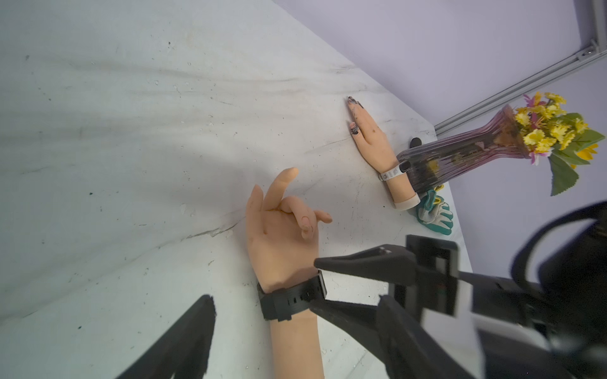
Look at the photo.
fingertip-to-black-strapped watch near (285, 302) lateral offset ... left: 0.5 inches
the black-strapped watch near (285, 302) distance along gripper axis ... 2.6 inches
